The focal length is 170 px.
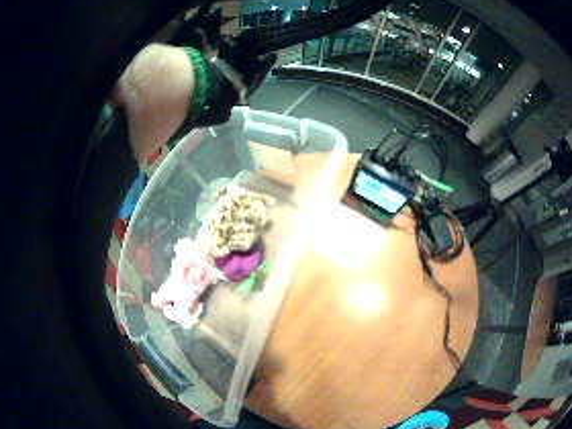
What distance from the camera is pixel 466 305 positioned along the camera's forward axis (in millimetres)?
200

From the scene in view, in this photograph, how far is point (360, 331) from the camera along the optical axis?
0.834 feet

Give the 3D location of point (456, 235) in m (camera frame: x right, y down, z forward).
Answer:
(0.455, 0.058, 0.282)

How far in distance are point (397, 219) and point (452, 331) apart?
0.345m

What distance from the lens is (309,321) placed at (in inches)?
11.29

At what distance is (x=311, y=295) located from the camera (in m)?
0.310

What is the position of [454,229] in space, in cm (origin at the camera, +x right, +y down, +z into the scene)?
(45.4, 4.0, 29.0)

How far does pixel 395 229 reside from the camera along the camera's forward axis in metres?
0.328

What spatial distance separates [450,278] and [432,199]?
222 millimetres

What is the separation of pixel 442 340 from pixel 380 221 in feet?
1.155

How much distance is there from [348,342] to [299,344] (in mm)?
99

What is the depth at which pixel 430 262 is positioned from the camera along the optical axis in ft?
0.917

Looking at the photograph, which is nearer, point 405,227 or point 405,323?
point 405,323

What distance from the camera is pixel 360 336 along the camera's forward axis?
0.250 m

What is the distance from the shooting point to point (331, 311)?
0.938 feet

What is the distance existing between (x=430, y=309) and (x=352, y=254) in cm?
23.8

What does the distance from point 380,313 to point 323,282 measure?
0.139 m

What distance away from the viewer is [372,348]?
9.12 inches

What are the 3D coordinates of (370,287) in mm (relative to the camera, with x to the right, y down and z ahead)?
(166, 152, 290)
